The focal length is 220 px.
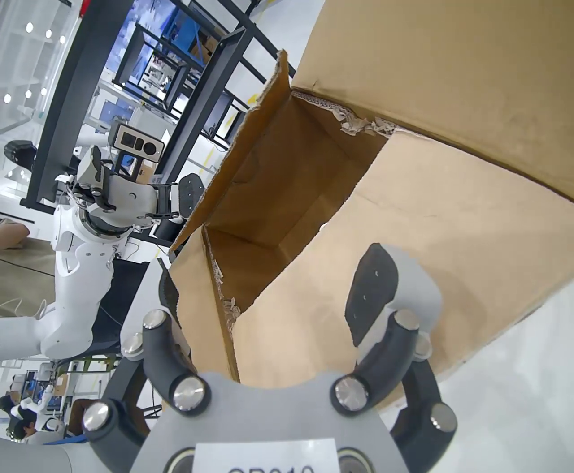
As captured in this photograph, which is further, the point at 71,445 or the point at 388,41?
the point at 71,445

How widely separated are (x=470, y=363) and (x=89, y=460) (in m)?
0.685

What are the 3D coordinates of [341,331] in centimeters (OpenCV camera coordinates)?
(3.8, 5.7, 13.3)

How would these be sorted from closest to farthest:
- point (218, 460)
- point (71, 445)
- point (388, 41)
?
point (218, 460) < point (388, 41) < point (71, 445)

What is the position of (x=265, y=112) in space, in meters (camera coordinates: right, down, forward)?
(-0.016, -0.151, 0.256)

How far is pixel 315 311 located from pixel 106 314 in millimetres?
908

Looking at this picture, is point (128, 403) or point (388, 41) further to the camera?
point (388, 41)

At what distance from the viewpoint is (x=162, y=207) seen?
0.924 ft

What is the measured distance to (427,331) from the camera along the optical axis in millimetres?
74

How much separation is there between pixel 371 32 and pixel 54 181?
3.427ft

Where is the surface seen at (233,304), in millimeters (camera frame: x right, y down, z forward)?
(-52, 76, 248)

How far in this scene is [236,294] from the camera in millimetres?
271

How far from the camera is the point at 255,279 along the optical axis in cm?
32.1

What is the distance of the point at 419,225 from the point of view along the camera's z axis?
116 millimetres

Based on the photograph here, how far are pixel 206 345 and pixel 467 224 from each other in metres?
0.243

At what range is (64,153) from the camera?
2.399 feet

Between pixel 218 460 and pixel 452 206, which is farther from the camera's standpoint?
pixel 452 206

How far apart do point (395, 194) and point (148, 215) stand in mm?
277

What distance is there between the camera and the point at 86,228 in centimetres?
28.7

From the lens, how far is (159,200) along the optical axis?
0.926 ft

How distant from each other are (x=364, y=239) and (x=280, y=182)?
0.227 m

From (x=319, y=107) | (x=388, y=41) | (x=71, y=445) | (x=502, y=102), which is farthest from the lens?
(x=71, y=445)

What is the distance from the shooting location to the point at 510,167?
0.306 feet
